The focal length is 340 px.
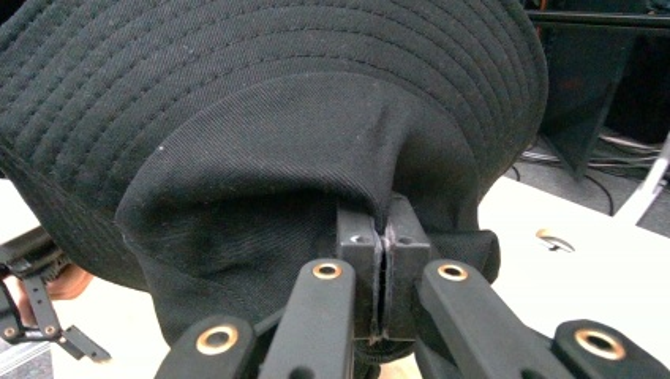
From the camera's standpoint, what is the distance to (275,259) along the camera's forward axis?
0.09 metres

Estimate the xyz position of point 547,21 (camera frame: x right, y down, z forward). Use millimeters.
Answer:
(590, -466, 943)

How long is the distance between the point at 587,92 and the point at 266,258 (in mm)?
1601

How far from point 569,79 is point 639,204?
586 millimetres

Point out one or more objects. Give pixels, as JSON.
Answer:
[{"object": "hat", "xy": [277, 158]}]

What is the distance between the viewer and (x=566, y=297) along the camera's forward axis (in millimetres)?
352

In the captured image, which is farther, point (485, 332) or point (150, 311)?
point (150, 311)

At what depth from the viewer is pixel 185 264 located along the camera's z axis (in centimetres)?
9.3

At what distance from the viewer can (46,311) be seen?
260 millimetres

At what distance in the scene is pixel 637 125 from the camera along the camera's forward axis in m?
1.87

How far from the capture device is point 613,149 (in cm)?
181.5

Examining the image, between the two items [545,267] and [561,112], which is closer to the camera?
[545,267]

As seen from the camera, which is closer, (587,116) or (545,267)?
(545,267)

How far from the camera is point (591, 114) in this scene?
127.0cm

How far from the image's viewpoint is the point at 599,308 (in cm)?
33.7

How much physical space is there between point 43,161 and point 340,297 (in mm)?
91

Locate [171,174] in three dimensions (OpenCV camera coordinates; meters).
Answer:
(-0.038, -0.003, 0.081)

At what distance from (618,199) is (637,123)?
72.8cm
